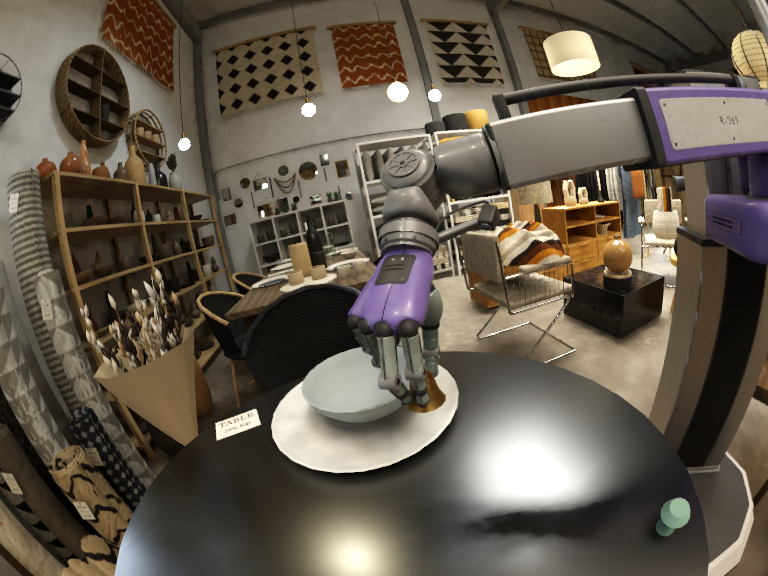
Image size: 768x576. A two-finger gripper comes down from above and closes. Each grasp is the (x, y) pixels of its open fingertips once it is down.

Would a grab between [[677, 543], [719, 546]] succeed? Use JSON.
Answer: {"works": false, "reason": "finger_hits_object"}

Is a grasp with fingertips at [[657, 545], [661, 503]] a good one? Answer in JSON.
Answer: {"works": true}

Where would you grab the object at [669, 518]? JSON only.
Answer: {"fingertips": [[649, 510], [685, 537]]}

